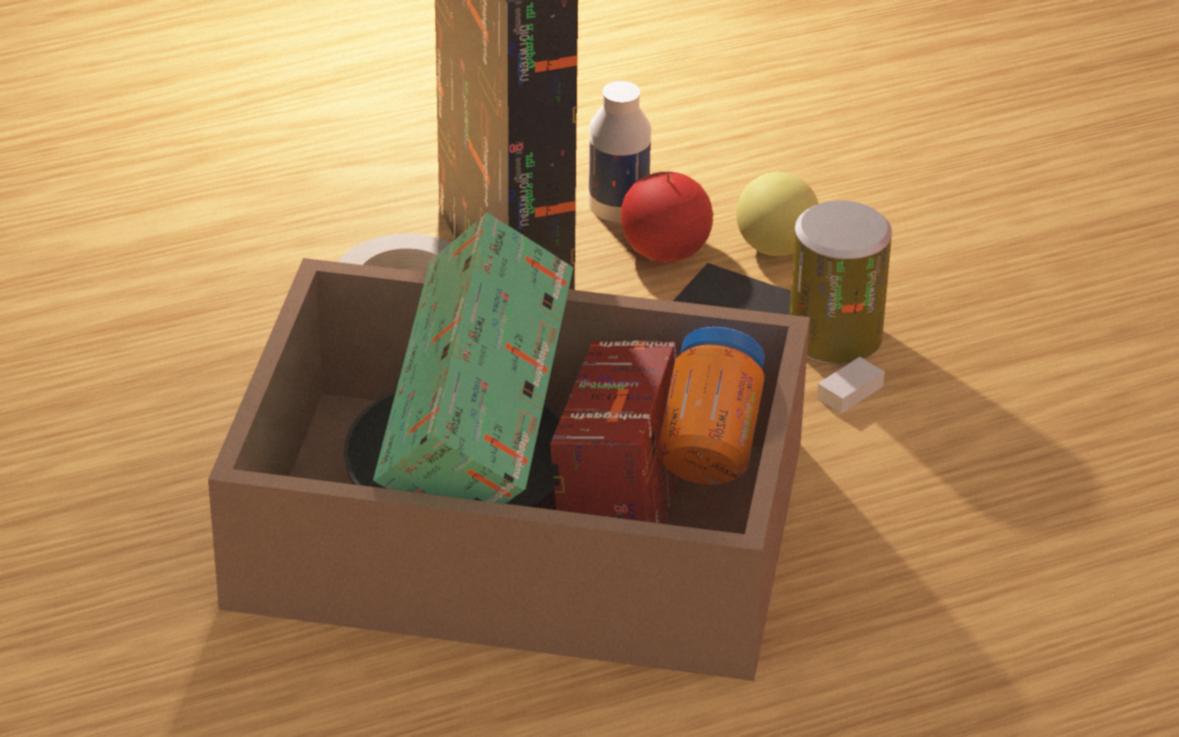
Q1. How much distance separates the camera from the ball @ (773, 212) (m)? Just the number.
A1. 2.46

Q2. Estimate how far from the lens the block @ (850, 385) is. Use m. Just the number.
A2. 2.36

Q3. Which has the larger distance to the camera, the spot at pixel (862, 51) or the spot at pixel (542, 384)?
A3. spot at pixel (862, 51)

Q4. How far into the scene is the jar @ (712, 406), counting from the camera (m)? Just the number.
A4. 2.15

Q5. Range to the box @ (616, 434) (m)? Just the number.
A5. 2.12

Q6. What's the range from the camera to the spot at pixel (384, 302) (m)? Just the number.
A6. 2.29

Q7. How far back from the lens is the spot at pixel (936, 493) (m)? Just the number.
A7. 2.28

